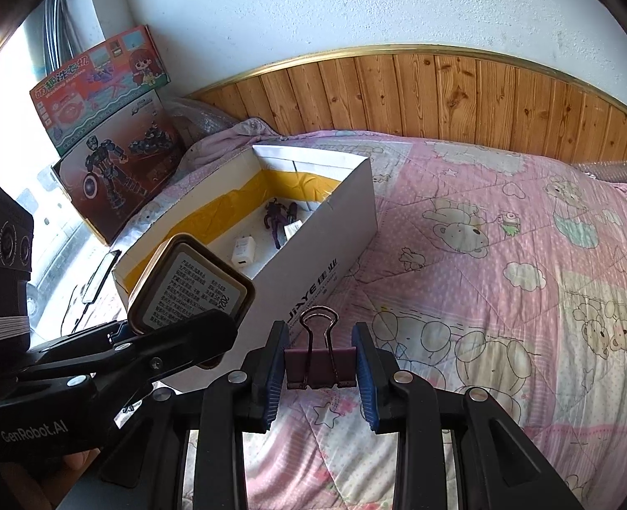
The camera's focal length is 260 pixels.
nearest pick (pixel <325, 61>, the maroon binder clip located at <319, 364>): The maroon binder clip located at <319, 364>
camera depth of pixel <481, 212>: 331 mm
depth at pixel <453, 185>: 388 mm
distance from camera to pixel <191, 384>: 176 mm
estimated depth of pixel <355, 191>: 273 mm
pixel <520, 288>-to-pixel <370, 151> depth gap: 289 mm
